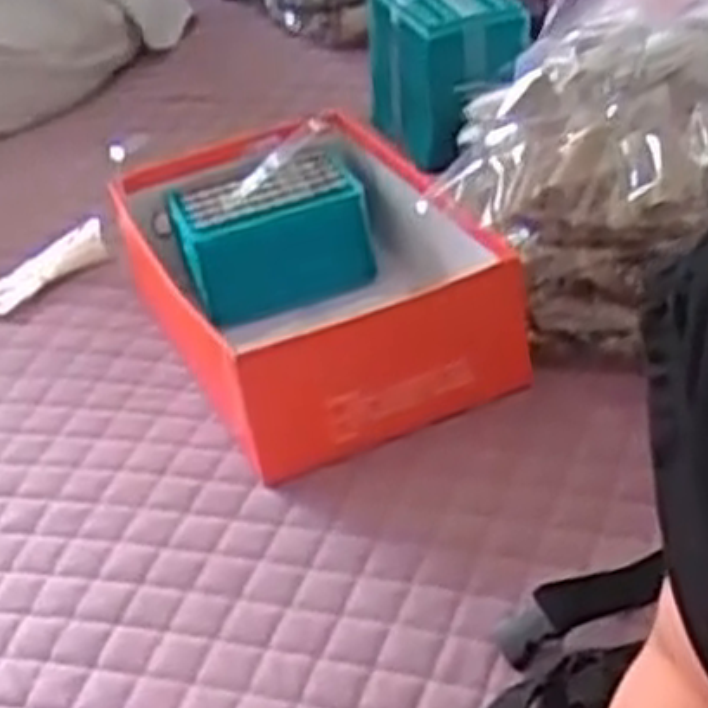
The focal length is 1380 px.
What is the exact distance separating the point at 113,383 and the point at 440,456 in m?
0.269

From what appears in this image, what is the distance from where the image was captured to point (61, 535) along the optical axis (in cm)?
87.6

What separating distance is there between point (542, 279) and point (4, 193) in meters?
0.637

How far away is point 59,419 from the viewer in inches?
38.58

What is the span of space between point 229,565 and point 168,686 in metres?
0.092

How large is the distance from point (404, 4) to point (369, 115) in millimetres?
225

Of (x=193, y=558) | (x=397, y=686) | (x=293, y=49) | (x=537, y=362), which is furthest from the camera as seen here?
(x=293, y=49)

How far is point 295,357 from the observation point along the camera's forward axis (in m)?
0.847

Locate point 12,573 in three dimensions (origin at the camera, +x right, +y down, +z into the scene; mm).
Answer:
(-208, 135, 858)

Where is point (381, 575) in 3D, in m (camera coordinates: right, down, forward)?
(0.016, 0.128, 0.793)

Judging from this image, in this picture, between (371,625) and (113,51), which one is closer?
(371,625)

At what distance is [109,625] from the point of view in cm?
79.6

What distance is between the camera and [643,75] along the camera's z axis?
933 mm

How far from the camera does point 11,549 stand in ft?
2.872

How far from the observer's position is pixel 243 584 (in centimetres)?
80.8

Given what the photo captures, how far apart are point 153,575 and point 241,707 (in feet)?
0.410

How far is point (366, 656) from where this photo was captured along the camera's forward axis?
0.749m

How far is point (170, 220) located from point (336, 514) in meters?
0.333

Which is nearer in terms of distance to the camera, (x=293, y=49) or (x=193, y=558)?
(x=193, y=558)

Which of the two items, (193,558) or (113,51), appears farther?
(113,51)

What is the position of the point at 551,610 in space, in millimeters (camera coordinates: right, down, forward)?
(106, 138, 736)

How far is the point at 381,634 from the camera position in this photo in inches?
29.83

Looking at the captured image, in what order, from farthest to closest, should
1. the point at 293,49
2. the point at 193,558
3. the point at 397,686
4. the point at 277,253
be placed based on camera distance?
the point at 293,49 > the point at 277,253 > the point at 193,558 > the point at 397,686
